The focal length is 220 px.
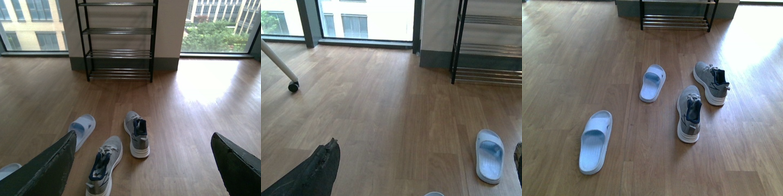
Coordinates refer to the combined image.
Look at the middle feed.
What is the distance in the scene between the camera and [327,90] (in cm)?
118.4

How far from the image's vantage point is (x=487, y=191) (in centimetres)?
63.3

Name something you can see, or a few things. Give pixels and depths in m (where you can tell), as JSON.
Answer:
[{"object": "slides", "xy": [489, 155], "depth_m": 0.712}, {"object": "rack", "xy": [504, 51]}, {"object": "black caster", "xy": [293, 86], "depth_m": 1.190}]

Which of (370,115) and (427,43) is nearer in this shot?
(370,115)

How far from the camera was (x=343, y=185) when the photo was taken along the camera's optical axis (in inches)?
26.46

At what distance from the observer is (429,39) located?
135.9 centimetres

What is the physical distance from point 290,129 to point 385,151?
415 mm

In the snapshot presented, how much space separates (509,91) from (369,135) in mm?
795

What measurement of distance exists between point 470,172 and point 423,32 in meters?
0.981

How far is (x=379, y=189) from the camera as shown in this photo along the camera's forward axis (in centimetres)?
65.4

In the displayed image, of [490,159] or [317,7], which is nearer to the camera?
[490,159]

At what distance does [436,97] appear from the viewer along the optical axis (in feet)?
3.592

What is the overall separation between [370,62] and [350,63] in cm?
13.7

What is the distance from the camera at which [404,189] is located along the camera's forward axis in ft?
2.138

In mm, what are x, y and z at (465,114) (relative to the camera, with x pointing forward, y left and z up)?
(949, -334, -75)

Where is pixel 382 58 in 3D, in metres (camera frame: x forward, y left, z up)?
(1.585, 0.067, 0.287)

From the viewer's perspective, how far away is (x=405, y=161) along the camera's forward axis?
742 mm

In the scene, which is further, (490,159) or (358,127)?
(358,127)
